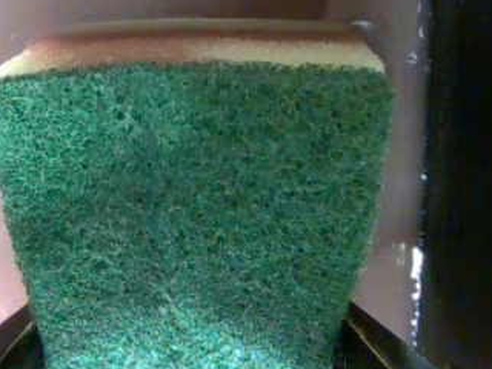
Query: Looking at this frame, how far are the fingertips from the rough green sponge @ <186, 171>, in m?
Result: 0.041
